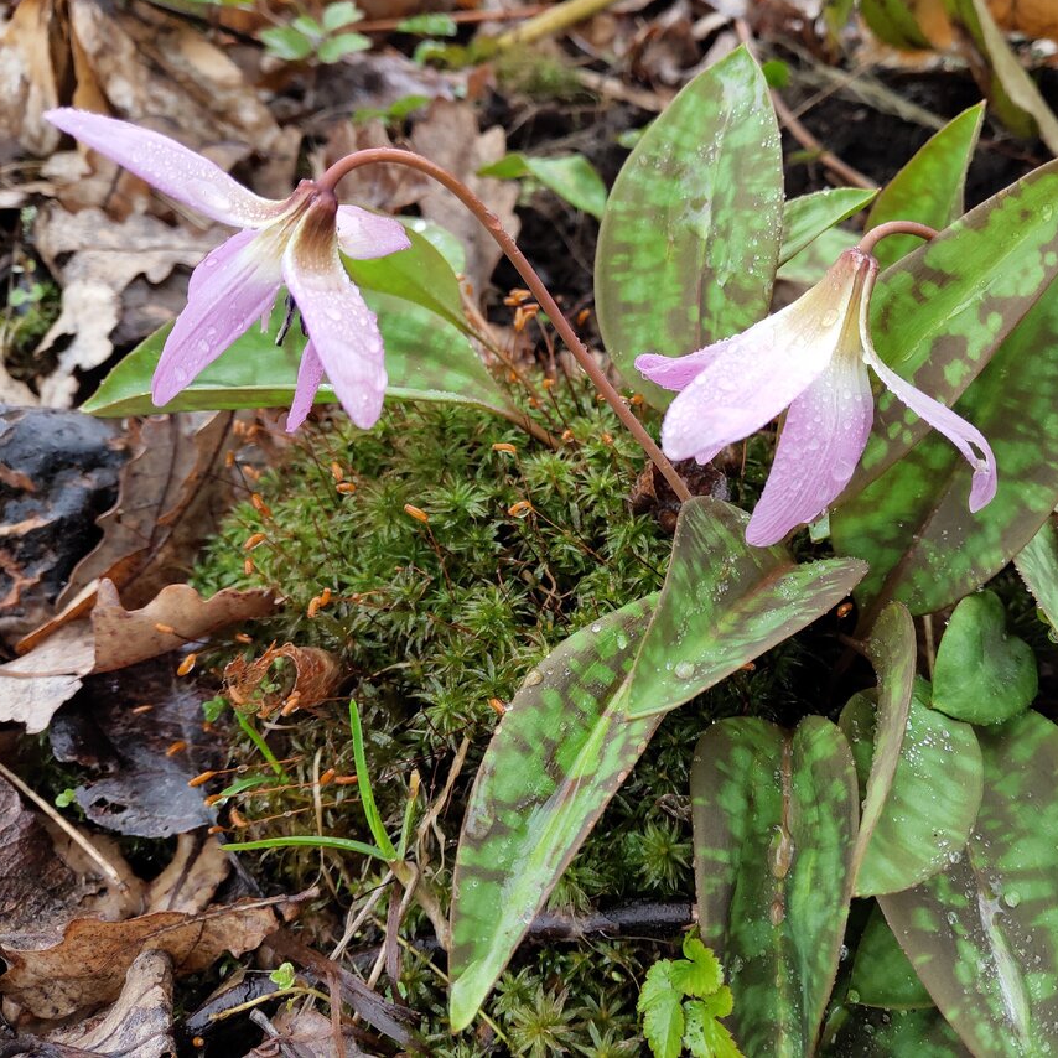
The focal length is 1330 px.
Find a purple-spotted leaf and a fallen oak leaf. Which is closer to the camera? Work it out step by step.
Purple-spotted leaf: pixel (605, 721), depth ≈ 20.5 cm
Fallen oak leaf: pixel (124, 942), depth ≈ 23.0 cm
Comparison: 20.5 < 23.0
Answer: purple-spotted leaf
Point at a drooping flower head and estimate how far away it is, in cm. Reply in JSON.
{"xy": [259, 269], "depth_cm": 19.4}
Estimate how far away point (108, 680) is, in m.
0.261
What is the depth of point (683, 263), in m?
0.242
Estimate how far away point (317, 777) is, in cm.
24.0
